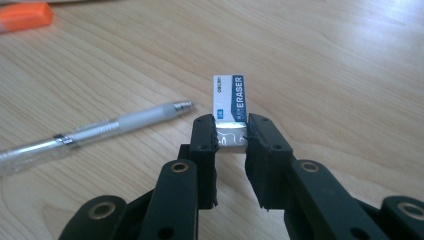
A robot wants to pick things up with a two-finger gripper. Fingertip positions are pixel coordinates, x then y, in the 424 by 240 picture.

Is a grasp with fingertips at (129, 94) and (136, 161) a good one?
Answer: Yes

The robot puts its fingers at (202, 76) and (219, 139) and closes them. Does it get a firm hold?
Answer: No

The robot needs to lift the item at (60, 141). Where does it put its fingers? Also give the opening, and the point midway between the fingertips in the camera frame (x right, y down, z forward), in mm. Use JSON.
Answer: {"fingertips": [[108, 111], [110, 152]], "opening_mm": 33, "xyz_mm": [-71, 8, 150]}

